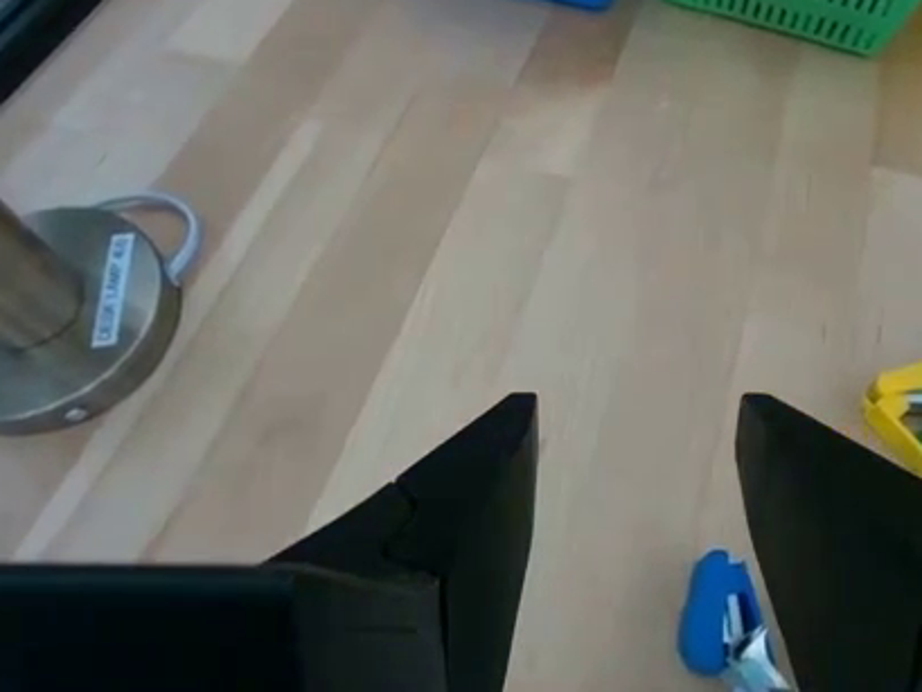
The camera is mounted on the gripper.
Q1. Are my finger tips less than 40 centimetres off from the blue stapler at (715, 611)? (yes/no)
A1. yes

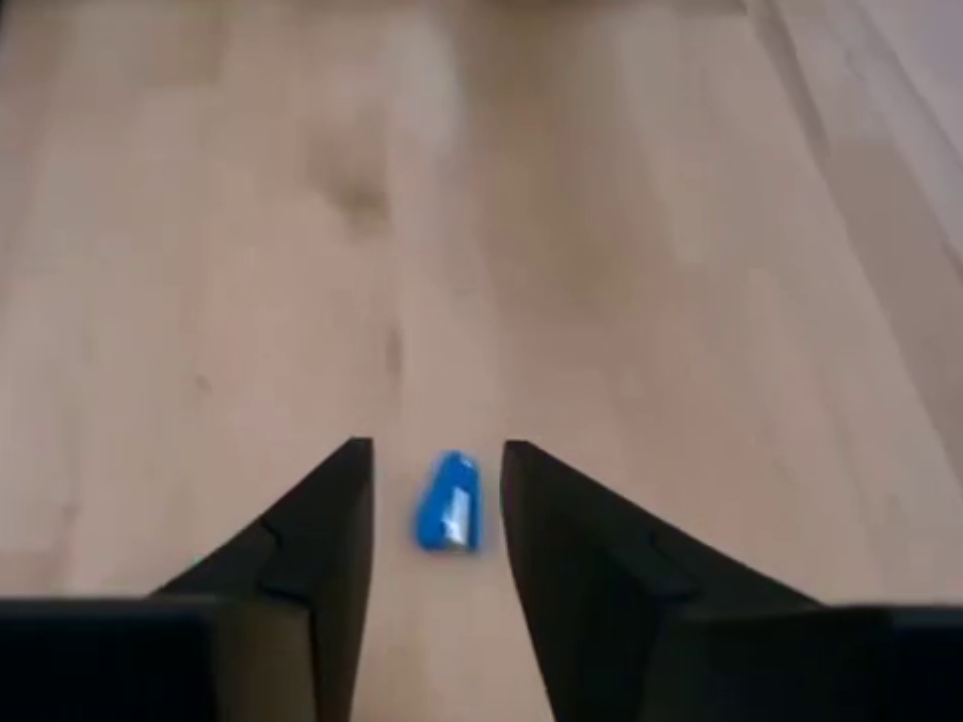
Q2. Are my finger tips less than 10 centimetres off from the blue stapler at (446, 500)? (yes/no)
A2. no

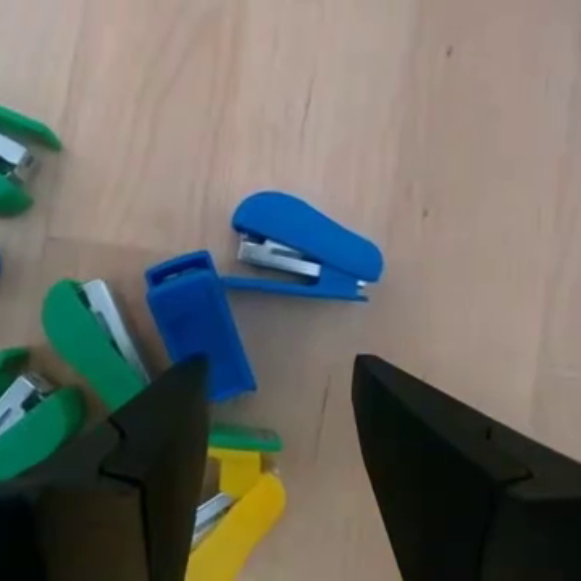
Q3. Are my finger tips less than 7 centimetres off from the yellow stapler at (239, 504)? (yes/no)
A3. yes

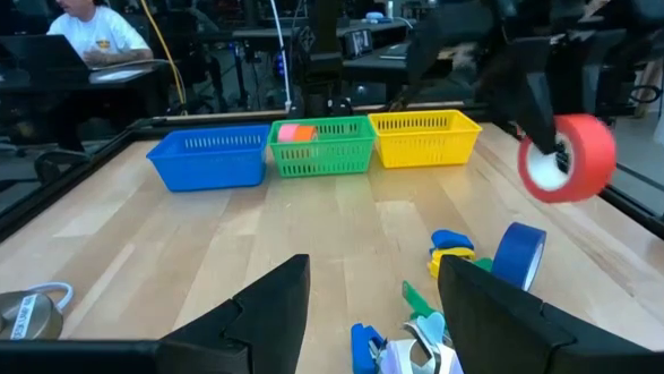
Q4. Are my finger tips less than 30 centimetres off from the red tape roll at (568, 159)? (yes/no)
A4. yes

